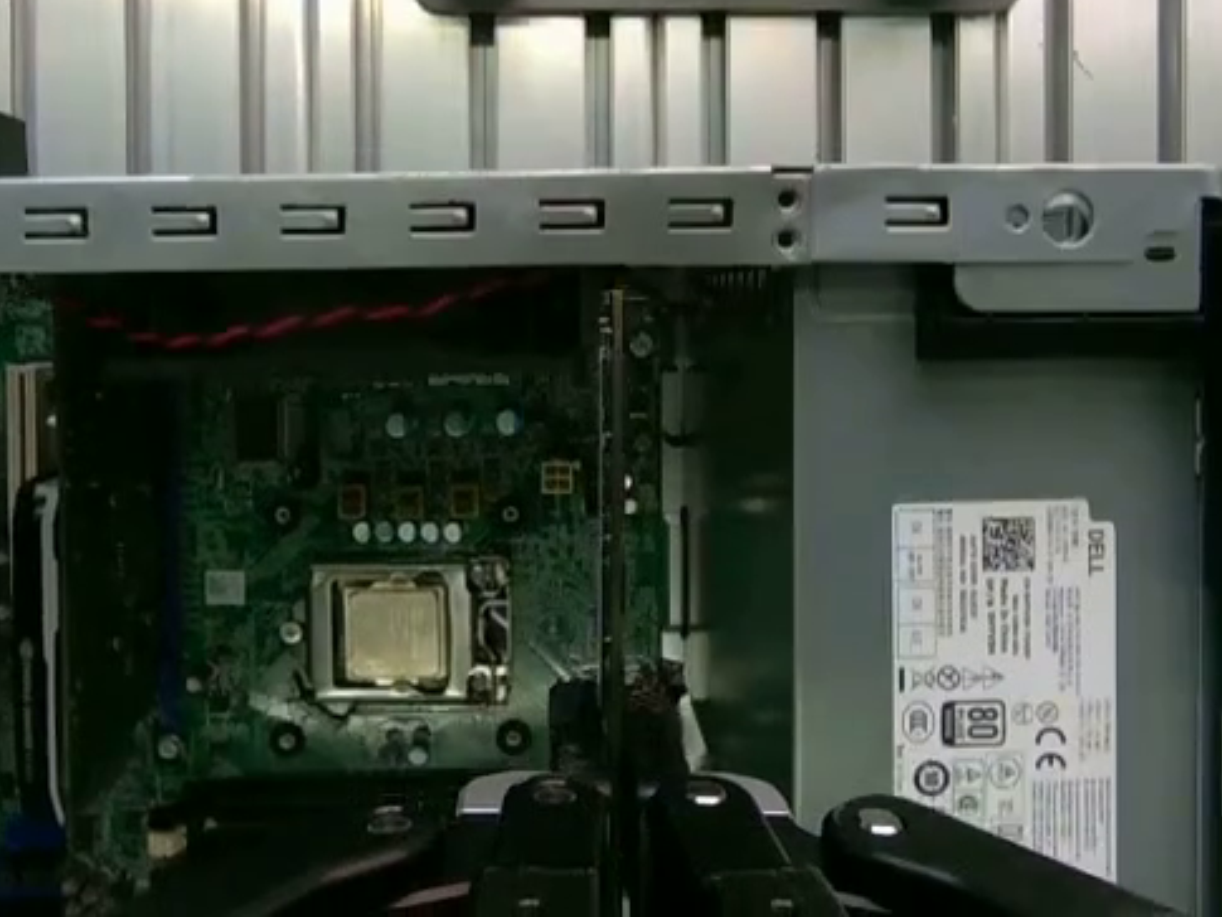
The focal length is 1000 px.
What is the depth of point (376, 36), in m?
0.339
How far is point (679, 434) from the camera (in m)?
0.335
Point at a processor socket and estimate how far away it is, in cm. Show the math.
Location: (389, 626)
Edge pixels: (311, 632), (469, 632)
Size in the image = 469 − 311 = 158 px
Actual size ≈ 5.2 cm
Distance from the camera = focal length × actual size ÷ size in the image = 1000 × 5.2 ÷ 158 = 32.9 cm
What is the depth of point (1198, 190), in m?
0.172
